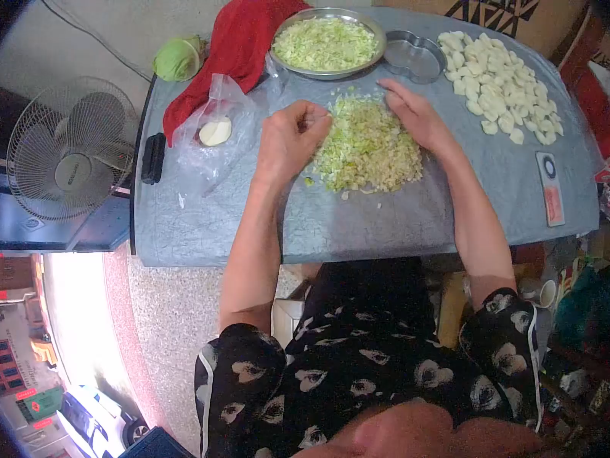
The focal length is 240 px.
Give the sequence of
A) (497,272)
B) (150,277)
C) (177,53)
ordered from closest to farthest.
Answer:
(497,272)
(177,53)
(150,277)

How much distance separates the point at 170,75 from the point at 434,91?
532 mm

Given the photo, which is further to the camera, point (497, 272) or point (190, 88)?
point (190, 88)

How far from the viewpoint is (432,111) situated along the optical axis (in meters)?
0.275

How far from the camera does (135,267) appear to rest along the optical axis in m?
1.242

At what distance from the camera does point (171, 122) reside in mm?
360

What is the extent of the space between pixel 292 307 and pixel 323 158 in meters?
0.466

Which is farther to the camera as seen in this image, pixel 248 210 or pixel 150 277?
pixel 150 277

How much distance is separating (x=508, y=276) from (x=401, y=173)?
0.784 ft

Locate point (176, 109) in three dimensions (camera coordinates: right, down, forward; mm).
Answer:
(-245, -226, 356)

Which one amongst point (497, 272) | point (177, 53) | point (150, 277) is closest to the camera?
point (497, 272)

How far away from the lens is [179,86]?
0.426m

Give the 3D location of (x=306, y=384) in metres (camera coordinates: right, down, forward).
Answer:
(0.001, 0.191, 0.241)

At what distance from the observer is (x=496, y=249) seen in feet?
0.844

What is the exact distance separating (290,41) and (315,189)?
271 mm

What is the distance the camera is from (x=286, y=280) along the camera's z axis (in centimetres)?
109.4

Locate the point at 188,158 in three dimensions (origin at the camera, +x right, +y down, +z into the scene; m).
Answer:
(-0.198, -0.119, 0.349)

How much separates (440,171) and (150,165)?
1.813 ft

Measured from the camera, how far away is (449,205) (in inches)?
12.94

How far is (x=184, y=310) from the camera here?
1198mm

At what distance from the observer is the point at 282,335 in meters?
0.649

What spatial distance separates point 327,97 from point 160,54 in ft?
1.233
